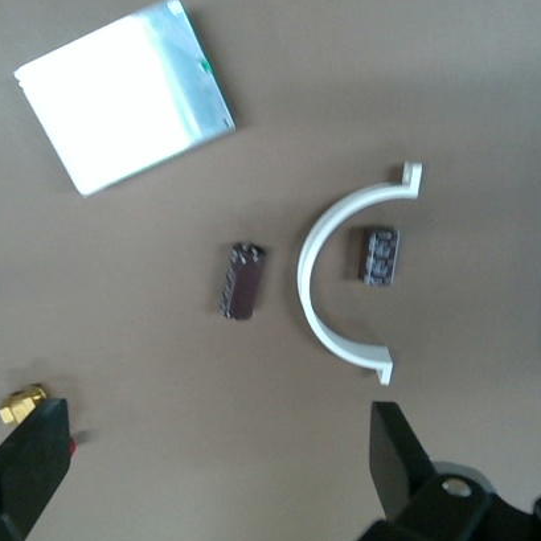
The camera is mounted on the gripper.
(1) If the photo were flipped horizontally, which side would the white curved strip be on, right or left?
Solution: left
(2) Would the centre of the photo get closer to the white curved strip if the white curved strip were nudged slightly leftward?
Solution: yes
